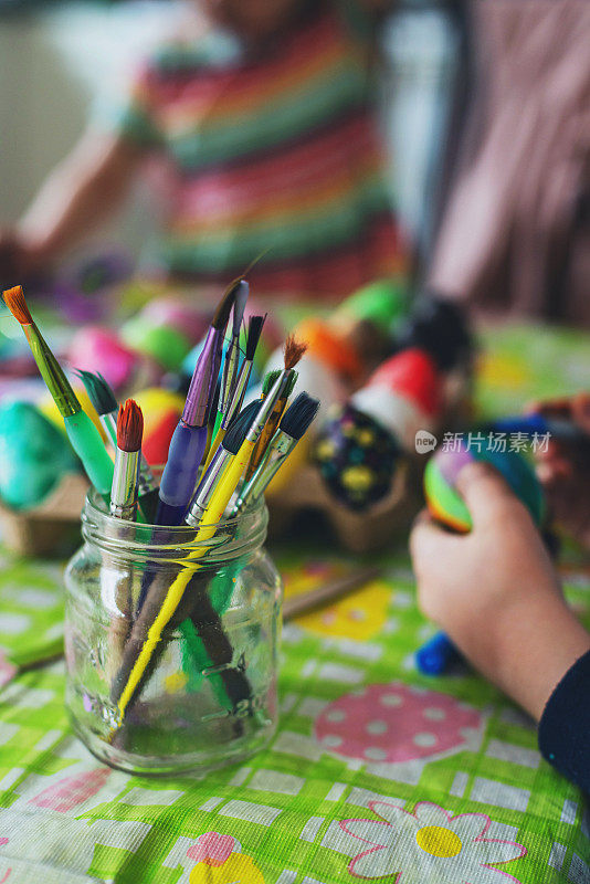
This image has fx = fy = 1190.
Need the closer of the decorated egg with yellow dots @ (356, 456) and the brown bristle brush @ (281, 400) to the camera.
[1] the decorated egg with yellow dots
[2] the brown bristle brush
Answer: [2]
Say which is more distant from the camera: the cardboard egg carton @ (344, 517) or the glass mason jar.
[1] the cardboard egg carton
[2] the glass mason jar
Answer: [1]
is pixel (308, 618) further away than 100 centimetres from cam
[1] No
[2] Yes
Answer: [1]
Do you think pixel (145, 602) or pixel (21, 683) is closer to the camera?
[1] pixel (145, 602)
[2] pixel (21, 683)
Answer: [1]
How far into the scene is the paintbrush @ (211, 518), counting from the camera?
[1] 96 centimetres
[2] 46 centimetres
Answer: [2]
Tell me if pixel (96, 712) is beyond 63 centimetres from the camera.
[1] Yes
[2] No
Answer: [2]
